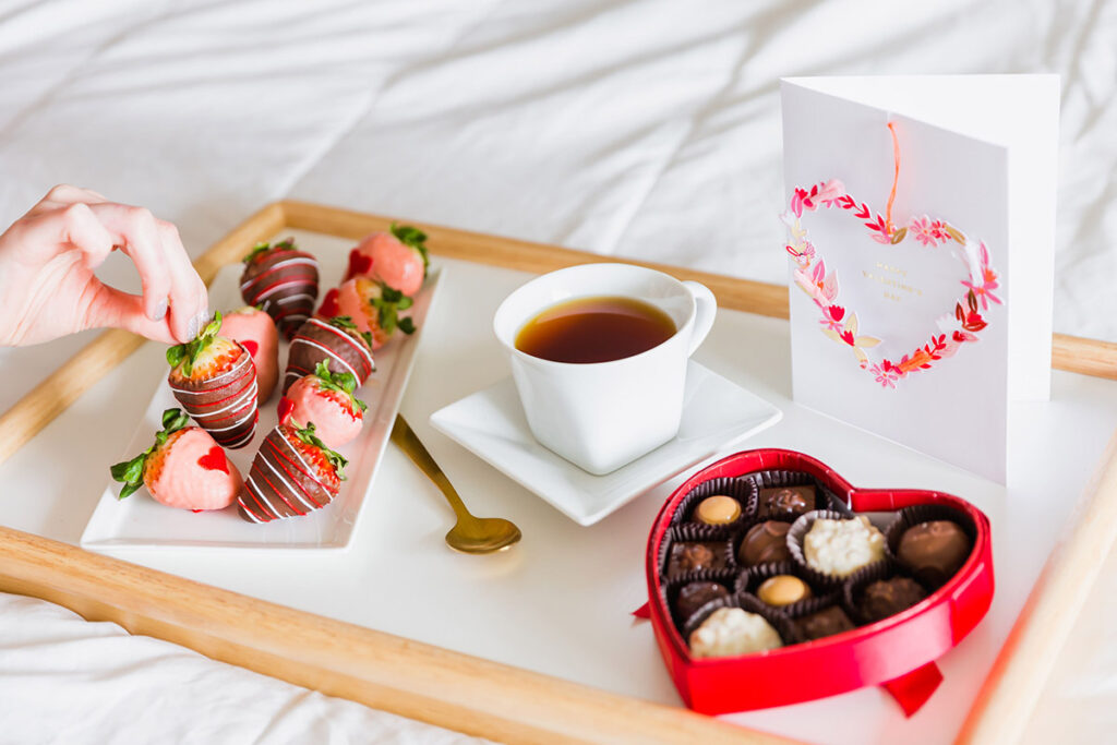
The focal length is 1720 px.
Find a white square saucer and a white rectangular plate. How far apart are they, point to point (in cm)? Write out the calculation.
White square saucer: pixel (617, 488), depth ≈ 83.8 cm
White rectangular plate: pixel (276, 532), depth ≈ 84.8 cm
Offset across the image ≈ 17.0 cm
Depth offset = 84.8 - 83.8 = 1.0 cm
Total distance = sqrt(offset across the image^2 + depth offset^2) = sqrt(17.0^2 + 1.0^2) = 17.0 cm
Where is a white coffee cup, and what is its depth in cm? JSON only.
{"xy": [607, 388], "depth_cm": 81.8}
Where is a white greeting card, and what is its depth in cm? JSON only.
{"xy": [922, 252], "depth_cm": 80.4}
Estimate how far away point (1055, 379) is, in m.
0.906
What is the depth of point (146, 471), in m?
0.850
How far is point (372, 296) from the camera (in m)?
0.977
